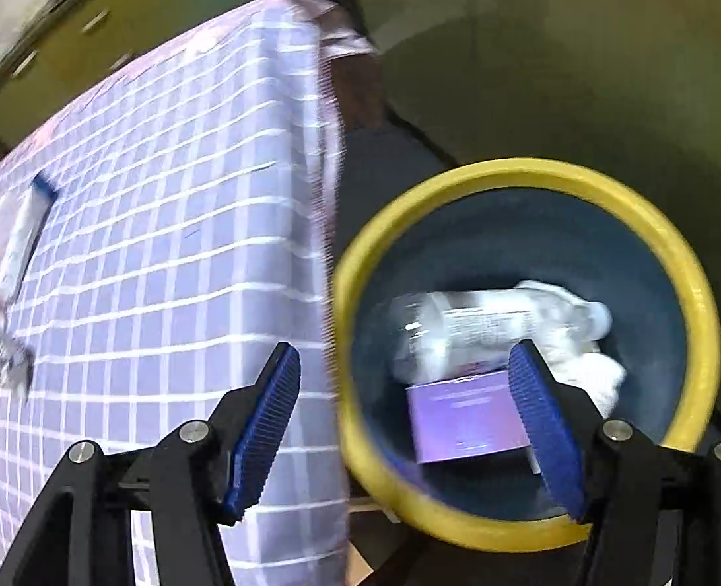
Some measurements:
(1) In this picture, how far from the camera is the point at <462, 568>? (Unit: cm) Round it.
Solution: From where the picture was taken, the point at <462, 568> is about 65cm away.
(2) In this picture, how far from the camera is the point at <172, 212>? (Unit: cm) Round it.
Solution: From where the picture was taken, the point at <172, 212> is about 25cm away.
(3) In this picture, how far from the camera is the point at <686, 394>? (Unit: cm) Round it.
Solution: From where the picture was taken, the point at <686, 394> is about 16cm away.
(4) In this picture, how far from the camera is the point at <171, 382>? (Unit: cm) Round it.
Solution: From where the picture was taken, the point at <171, 382> is about 20cm away.
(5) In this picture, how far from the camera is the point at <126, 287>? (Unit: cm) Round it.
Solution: From where the picture was taken, the point at <126, 287> is about 24cm away.
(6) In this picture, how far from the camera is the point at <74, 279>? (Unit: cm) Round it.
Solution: From where the picture was taken, the point at <74, 279> is about 26cm away.
